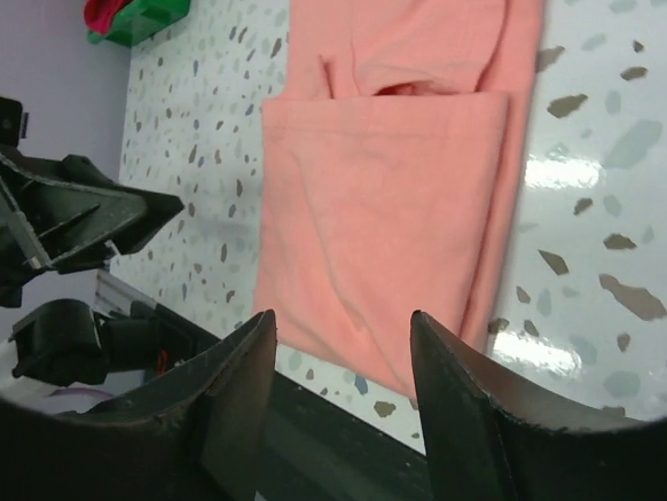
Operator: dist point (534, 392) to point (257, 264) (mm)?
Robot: 374 millimeters
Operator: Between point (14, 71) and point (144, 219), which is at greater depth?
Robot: point (14, 71)
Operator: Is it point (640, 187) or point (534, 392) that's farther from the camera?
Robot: point (640, 187)
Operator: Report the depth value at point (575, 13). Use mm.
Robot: 228 millimeters
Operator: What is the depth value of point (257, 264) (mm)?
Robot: 435 millimeters
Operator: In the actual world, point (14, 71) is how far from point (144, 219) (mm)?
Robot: 484 millimeters
